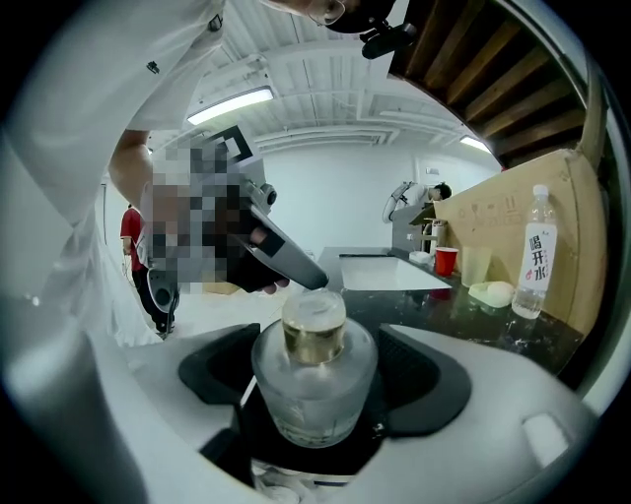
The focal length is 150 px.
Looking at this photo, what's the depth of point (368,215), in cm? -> 245.7 centimetres
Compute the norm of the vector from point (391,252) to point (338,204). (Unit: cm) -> 188.0 centimetres
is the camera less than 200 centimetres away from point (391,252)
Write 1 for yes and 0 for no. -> 1
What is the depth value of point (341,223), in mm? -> 2551 millimetres
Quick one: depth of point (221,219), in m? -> 0.091 metres
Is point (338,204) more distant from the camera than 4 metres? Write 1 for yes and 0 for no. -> 0
